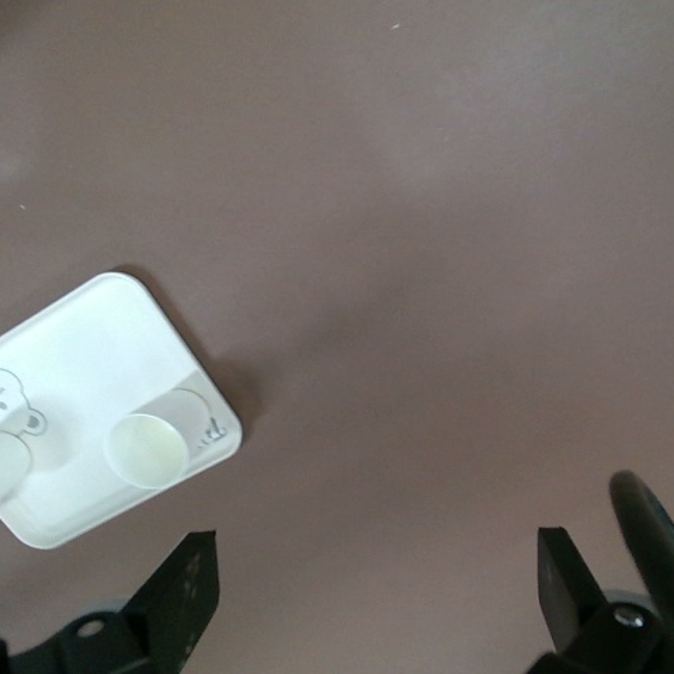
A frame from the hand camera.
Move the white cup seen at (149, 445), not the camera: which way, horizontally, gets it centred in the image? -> right
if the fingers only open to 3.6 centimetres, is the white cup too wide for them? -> yes
